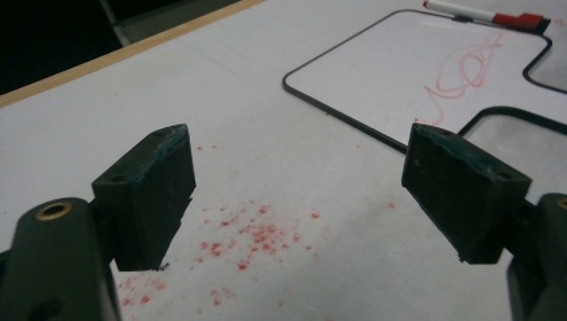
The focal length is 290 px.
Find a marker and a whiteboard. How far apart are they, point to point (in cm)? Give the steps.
Marker: at (530, 23), depth ≈ 27.1 cm
Whiteboard: at (428, 68), depth ≈ 25.6 cm
Offset in the image plane ≈ 11.3 cm
Depth offset = 27.1 - 25.6 = 1.5 cm
Distance = √(offset in the image plane² + depth offset²) = √(11.3² + 1.5²) = 11.4 cm
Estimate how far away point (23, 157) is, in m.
0.25
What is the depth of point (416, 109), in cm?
22.2
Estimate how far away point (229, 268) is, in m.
0.16
